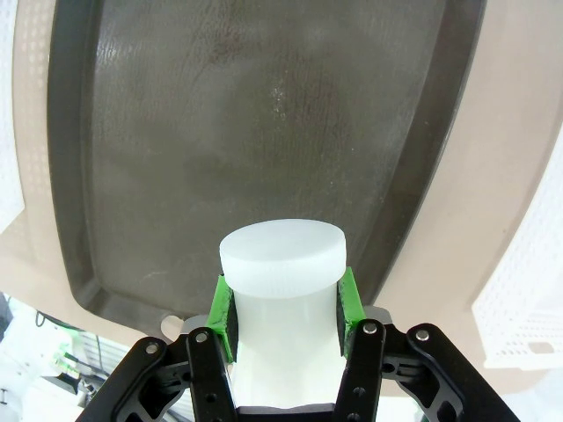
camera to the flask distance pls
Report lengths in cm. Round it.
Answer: 12
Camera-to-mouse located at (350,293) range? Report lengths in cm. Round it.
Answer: Not in frame.
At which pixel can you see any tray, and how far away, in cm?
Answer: (265,132), 22 cm
